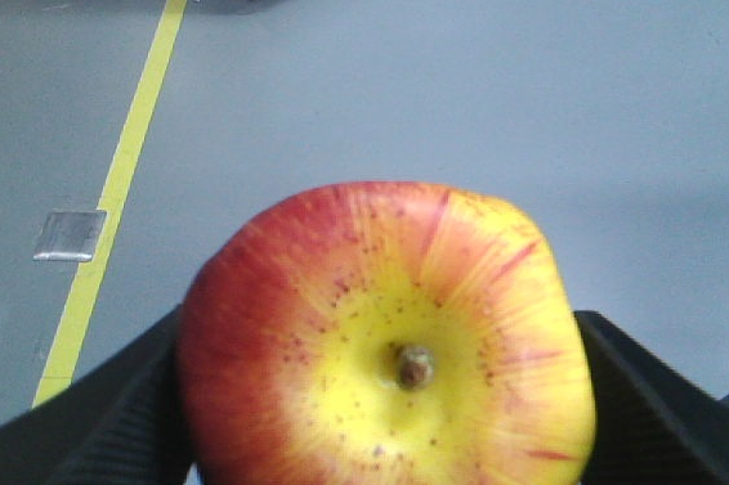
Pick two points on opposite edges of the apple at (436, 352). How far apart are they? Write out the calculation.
True size ≈ 6.6 cm
Edge pixels: (177, 352), (582, 352)
Size in pixels = 582 − 177 = 405 px
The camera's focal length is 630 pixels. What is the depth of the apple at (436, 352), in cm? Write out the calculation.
Distance from the camera = focal length × true size / size in pixels = 630 × 6.6 / 405 = 10.3 cm
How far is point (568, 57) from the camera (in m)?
1.508
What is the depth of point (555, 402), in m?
0.100
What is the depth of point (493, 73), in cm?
148.5
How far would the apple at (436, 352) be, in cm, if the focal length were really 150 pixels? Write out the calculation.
Distance from the camera = focal length × true size / size in pixels = 150 × 6.6 / 405 = 2.4 cm
